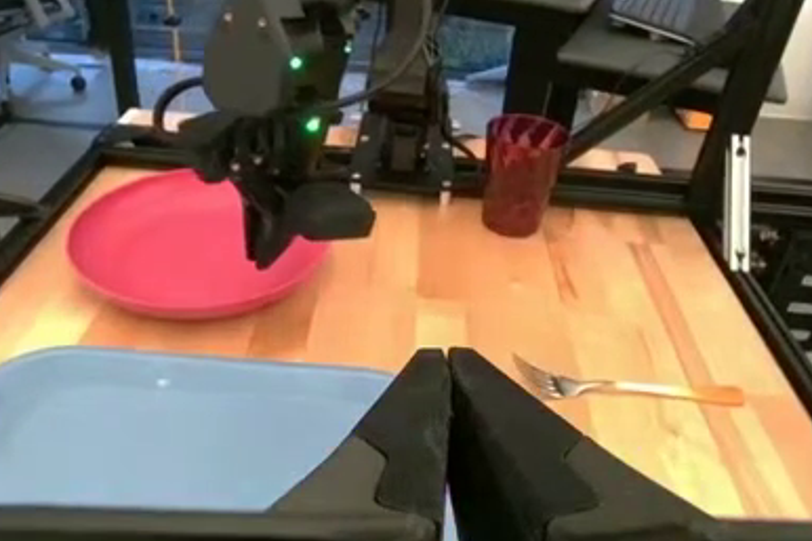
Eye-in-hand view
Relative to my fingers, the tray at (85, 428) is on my left.
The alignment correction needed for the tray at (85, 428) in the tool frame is 220 millimeters left and 223 millimeters down.
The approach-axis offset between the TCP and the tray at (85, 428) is 316 millimeters.
